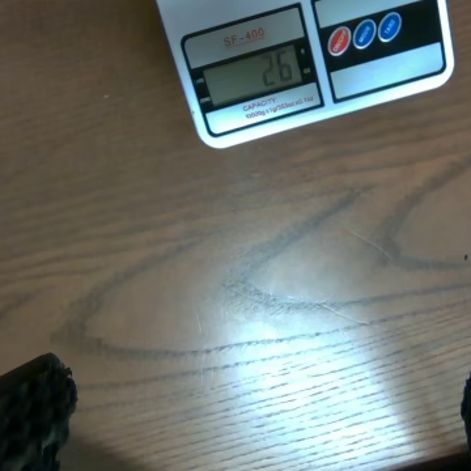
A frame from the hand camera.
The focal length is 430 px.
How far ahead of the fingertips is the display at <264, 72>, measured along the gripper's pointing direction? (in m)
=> 0.179 m
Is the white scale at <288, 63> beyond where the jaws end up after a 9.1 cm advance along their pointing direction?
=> yes
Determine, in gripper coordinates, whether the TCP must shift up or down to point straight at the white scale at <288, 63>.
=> up
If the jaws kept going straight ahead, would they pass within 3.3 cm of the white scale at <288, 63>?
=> no
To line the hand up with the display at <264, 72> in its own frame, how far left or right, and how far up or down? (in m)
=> left 0.004 m, up 0.050 m
